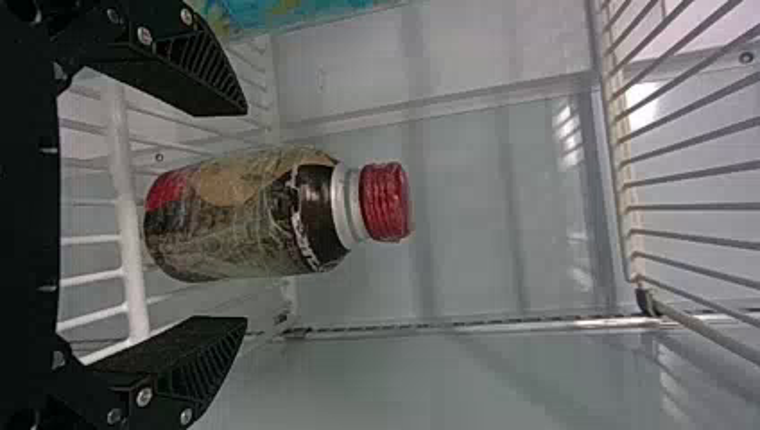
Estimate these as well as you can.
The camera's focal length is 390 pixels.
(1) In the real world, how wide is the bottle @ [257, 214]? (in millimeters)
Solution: Approx. 60 mm
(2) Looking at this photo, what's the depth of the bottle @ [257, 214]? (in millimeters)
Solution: Approx. 174 mm
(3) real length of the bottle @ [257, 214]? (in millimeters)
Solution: Approx. 129 mm
